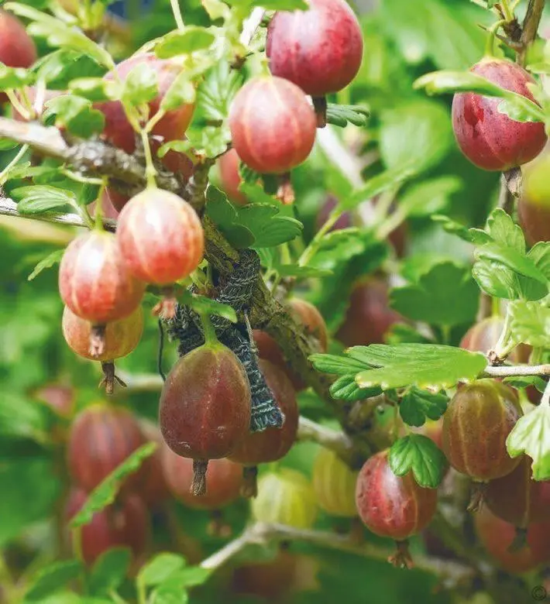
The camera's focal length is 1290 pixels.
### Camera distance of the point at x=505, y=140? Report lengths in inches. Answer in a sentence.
The point at x=505, y=140 appears at a camera distance of 10.4 inches.

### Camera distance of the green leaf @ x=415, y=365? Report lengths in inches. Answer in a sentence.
The green leaf @ x=415, y=365 appears at a camera distance of 10.1 inches.

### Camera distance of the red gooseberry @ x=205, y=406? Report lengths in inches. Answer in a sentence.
The red gooseberry @ x=205, y=406 appears at a camera distance of 10.1 inches.

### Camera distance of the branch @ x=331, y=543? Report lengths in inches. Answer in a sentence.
The branch @ x=331, y=543 appears at a camera distance of 13.9 inches.

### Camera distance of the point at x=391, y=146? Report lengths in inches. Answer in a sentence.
The point at x=391, y=146 appears at a camera distance of 16.9 inches.

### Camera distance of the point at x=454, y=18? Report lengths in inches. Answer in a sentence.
The point at x=454, y=18 appears at a camera distance of 17.8 inches.

